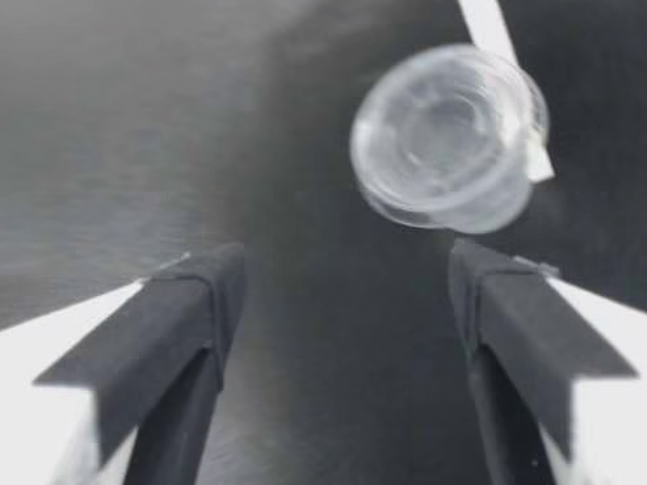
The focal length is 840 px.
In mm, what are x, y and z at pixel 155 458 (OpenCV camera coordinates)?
(-20, 25, 97)

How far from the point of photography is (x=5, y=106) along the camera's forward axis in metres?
0.322

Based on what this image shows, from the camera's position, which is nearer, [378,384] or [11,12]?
[378,384]

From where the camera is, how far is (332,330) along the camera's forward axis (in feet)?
0.726

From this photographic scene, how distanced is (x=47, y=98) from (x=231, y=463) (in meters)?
0.166

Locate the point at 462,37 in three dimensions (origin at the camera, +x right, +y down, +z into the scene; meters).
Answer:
(0.040, -0.059, 0.242)

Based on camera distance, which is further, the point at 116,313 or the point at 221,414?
the point at 221,414

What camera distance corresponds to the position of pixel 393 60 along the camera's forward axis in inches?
9.84

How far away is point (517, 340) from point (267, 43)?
8.26 inches

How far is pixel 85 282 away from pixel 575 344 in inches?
8.42

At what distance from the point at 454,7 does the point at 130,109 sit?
0.116 m

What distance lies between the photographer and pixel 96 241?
0.272 m

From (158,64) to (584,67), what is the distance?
147mm

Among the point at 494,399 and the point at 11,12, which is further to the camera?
the point at 11,12

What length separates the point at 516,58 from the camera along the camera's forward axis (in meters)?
0.232

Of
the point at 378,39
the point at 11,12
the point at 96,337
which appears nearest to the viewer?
the point at 96,337

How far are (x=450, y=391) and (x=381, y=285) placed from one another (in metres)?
0.035

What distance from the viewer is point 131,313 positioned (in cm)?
8.9

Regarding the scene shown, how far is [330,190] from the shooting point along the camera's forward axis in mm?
240

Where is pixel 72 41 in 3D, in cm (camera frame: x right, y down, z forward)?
(-9.6, -7.7, 32.1)

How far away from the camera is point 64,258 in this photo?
0.275 m

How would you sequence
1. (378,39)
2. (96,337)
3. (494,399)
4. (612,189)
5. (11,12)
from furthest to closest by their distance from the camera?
(11,12) → (378,39) → (612,189) → (494,399) → (96,337)

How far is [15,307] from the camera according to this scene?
27.5cm
